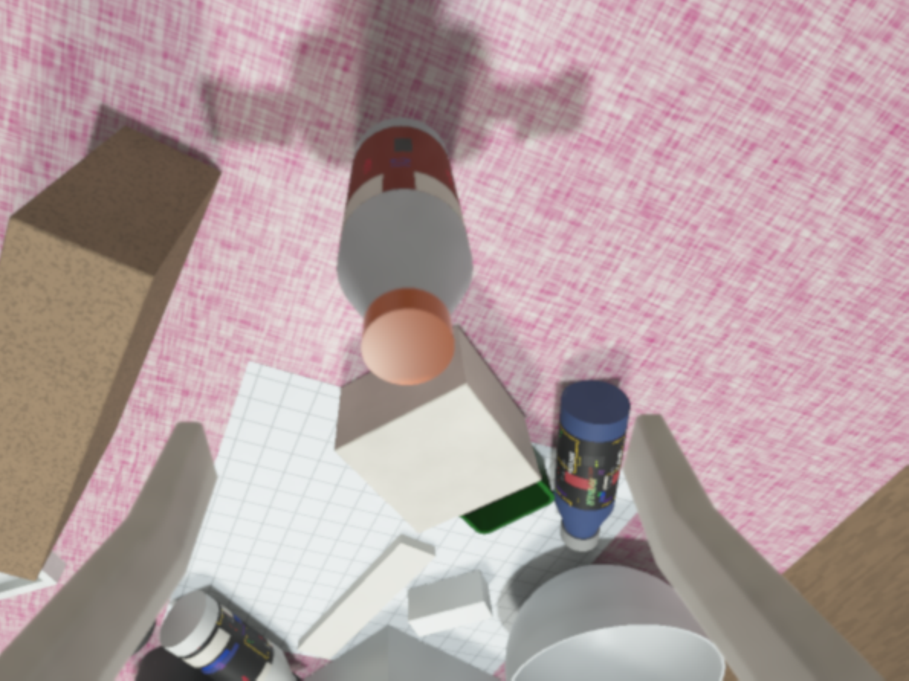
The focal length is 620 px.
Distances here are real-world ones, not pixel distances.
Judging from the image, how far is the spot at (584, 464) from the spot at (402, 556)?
18.8 centimetres
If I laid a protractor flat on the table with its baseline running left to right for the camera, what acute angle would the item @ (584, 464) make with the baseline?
88°
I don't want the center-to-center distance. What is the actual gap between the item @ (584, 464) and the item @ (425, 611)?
9.2 centimetres
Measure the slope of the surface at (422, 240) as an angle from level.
68°
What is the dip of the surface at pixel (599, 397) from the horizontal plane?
90°
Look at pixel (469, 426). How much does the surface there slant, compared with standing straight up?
90°
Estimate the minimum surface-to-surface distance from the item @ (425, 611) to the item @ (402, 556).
1.2 centimetres
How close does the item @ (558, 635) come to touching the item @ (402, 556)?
8.6 centimetres
